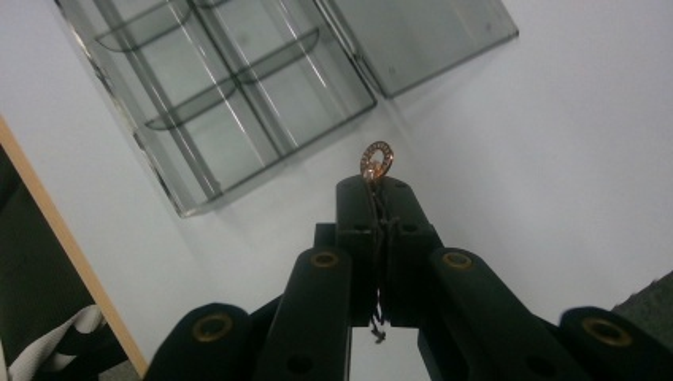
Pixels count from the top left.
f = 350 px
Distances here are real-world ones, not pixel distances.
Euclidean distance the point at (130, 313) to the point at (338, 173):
16.2cm
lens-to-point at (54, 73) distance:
22.4cm
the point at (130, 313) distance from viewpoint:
22.0cm
